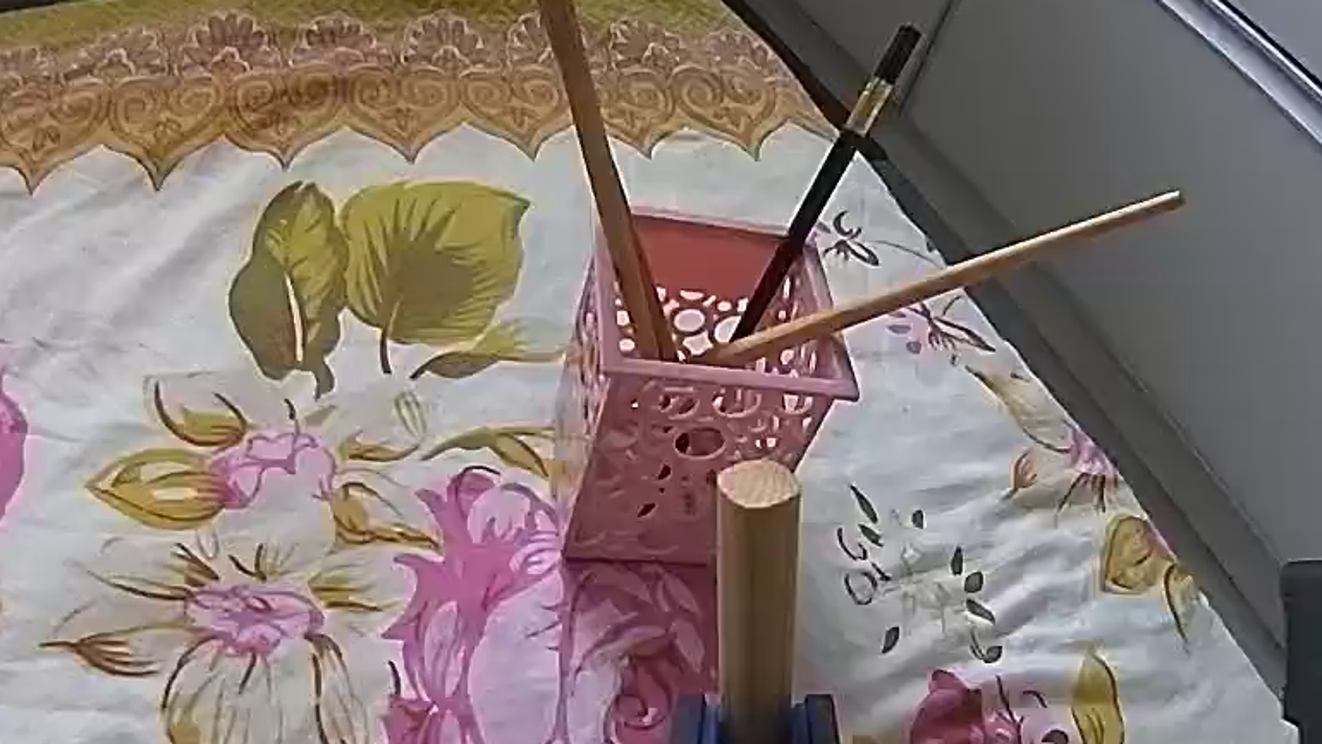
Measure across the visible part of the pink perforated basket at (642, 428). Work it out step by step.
Real size ≈ 11.8 cm
Edges: (685, 562), (730, 223)
Apparent size = √((730 − 685)² + (562 − 223)²) = 342 px
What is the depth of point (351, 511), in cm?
34.7
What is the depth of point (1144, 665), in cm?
41.0
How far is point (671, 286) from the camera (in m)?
0.352
